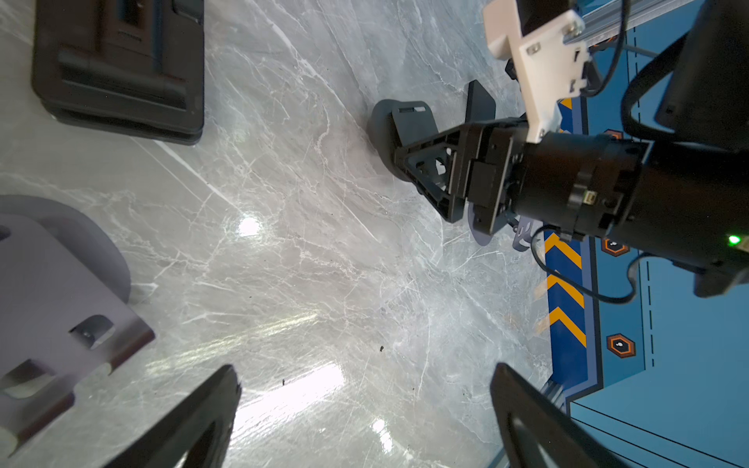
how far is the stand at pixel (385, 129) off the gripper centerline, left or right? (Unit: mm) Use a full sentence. The left-right offset of the stand at pixel (385, 129) with respect to the end effector is 17 millimetres to the right.
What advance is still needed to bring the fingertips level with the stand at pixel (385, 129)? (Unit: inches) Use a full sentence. Along the tool axis, the stand at pixel (385, 129) sits beyond the tool tip by 7.5 inches.
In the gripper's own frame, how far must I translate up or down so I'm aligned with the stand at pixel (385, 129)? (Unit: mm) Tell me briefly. It's 56 millimetres up.
